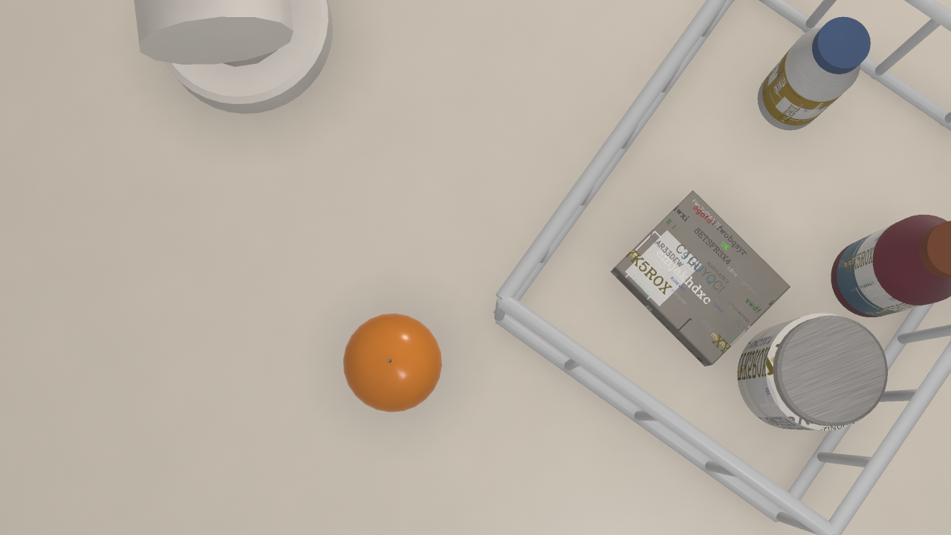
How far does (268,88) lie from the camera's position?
2.788 feet

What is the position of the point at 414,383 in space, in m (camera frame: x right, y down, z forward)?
(-0.037, 0.071, 0.811)

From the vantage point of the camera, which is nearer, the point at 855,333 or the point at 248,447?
the point at 855,333

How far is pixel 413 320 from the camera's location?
828mm

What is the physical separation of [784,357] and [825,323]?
0.101ft

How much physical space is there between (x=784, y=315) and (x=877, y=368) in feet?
0.40

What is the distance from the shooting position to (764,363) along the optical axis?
2.542 feet

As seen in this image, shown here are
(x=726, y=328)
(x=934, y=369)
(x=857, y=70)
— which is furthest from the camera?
(x=726, y=328)

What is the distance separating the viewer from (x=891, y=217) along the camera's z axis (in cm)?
87.4

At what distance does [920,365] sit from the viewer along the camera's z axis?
0.86 metres

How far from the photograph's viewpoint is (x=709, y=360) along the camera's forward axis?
0.83 m

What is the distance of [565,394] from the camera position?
0.86 m

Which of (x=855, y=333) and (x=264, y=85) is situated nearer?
(x=855, y=333)

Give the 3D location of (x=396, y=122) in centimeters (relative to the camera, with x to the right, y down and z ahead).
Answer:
(-5.3, -9.7, 88.3)

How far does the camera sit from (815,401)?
2.458ft

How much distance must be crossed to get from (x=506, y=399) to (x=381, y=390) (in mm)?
94

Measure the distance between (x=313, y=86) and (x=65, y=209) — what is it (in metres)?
0.18
